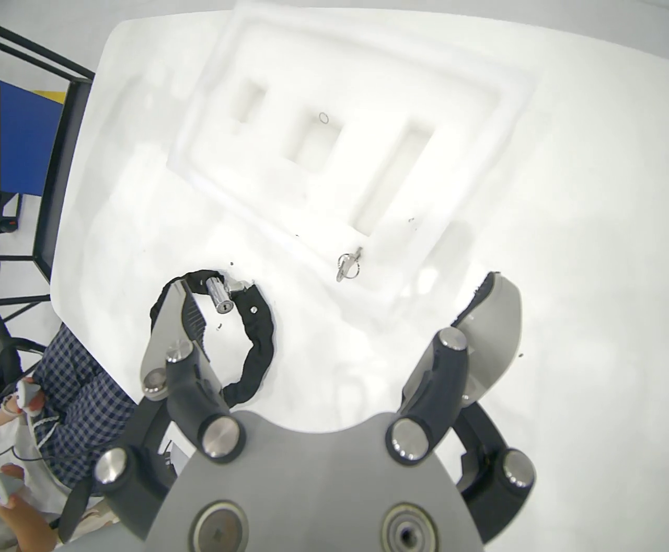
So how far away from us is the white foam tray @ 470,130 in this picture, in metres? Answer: About 0.187 metres from the camera.
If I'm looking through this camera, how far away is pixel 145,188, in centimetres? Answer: 37.3 centimetres, roughly.
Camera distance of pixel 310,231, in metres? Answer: Maybe 0.234 metres.
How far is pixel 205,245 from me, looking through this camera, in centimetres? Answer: About 32.7 centimetres.
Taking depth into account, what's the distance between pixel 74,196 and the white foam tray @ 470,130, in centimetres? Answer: About 66.2 centimetres.
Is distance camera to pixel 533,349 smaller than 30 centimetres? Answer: yes
